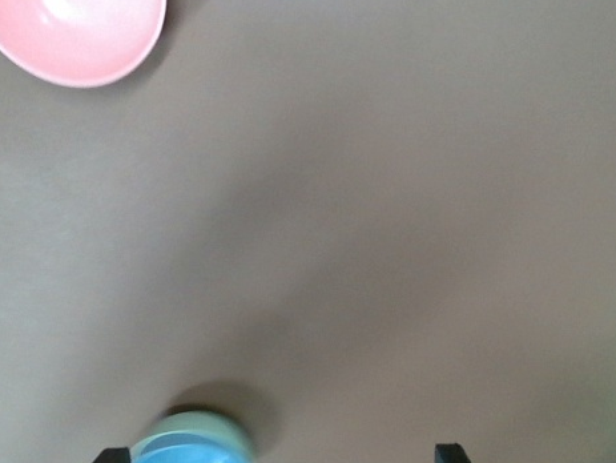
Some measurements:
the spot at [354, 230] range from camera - 48 centimeters
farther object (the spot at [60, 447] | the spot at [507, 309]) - the spot at [60, 447]
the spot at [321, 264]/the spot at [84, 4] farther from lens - the spot at [321, 264]
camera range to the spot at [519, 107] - 43 centimeters
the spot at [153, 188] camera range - 47 centimeters
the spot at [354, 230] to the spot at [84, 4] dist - 28 centimeters
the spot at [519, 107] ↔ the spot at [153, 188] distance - 32 centimeters
